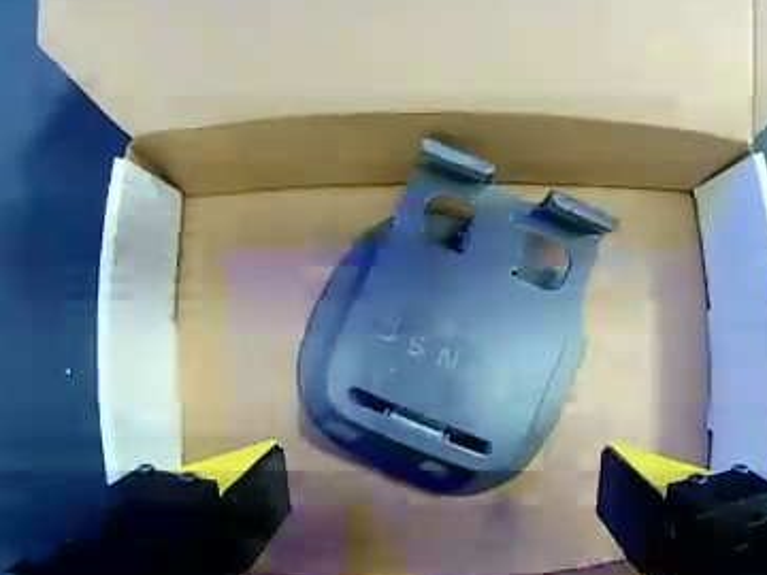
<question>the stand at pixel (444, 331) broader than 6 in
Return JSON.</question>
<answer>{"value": false}</answer>
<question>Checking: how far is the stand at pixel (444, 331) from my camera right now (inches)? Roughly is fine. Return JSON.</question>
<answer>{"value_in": 4}</answer>
